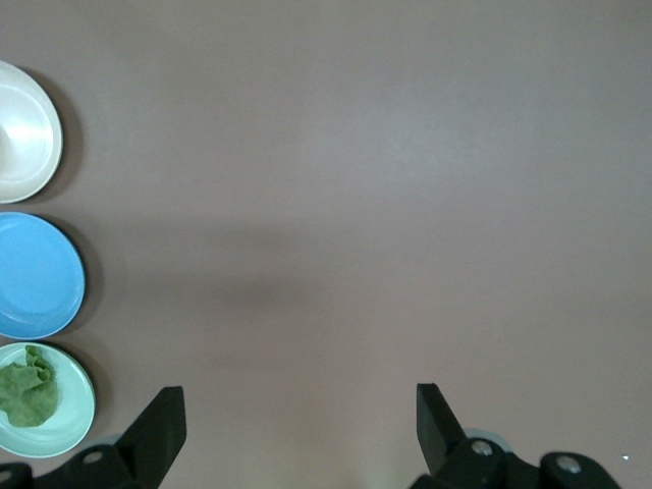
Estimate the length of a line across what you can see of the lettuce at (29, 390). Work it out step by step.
Physical size ≈ 13.4 cm
Edges: (29, 346), (29, 427)
Apparent size = 427 - 346 = 81 px
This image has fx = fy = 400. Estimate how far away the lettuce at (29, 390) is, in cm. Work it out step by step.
Distance from the camera = focal length * physical size / apparent size = 400 * 13.4 / 81 = 66.2 cm
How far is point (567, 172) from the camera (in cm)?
57.4
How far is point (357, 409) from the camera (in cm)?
64.7
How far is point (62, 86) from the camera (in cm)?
57.0
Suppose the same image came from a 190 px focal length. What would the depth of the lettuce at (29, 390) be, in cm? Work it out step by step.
Distance from the camera = focal length * physical size / apparent size = 190 * 13.4 / 81 = 31.4 cm
